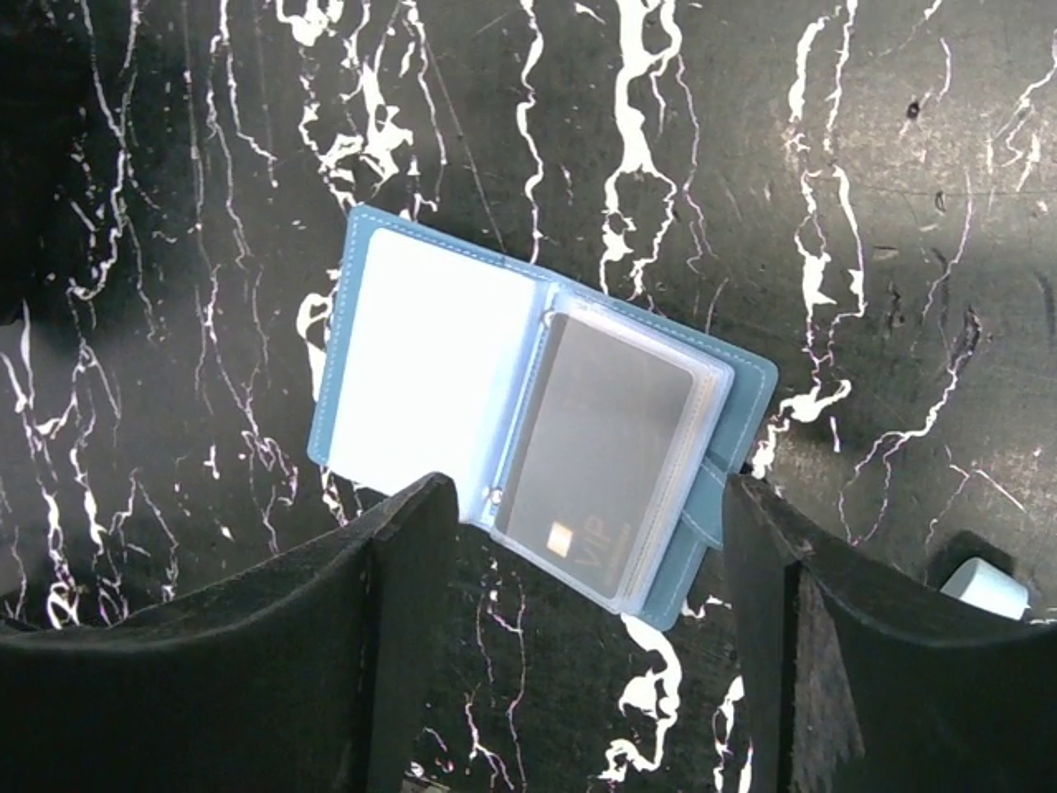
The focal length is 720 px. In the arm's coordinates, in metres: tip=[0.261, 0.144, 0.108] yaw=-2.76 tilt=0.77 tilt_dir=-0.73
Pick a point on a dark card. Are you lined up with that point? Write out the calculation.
Dark card: pixel (603, 417)
Where the gripper would land if lowered vertically: (694, 414)
Error right in the picture ≈ -0.030 m
Error up in the picture ≈ -0.003 m
Picture right, in the arm's axes = (cos(yaw), sin(yaw)) = (cos(-2.76), sin(-2.76)) = (-0.928, -0.372)
Picture up, in the arm's axes = (-sin(yaw), cos(yaw)) = (0.372, -0.928)
Move = error right · picture right + error up · picture up = -0.030 · (-0.928, -0.372) + (-0.003) · (0.372, -0.928) = (0.027, 0.014) m
Goal = tip + move = (0.261, 0.144) + (0.027, 0.014) = (0.288, 0.158) m
Length of the move = √(0.027² + 0.014²) = 0.030 m
Lined up (within 0.02 m)? 0.030 ≥ 0.02, so no
